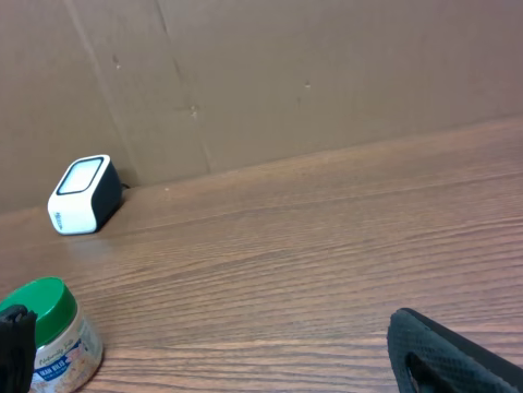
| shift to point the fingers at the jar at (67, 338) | left: 5.0 inches, down: 6.1 inches |
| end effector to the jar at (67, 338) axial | 5.6 inches |
